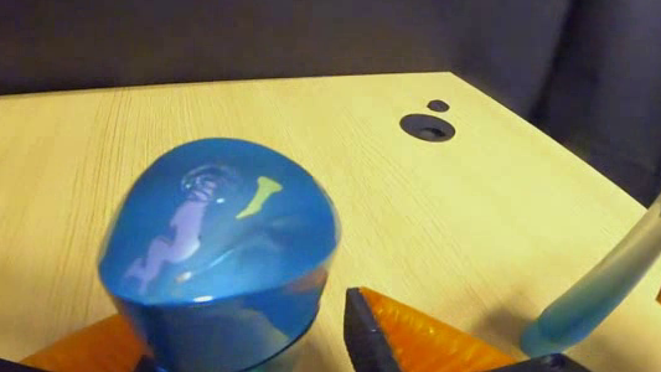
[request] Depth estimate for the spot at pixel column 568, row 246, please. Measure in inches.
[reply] The camera is 10.4 in from the spot at pixel column 568, row 246.
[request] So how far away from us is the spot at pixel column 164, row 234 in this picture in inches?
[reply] 2.7 in from the camera.
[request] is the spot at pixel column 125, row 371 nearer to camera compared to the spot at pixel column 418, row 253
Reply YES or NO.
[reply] YES.
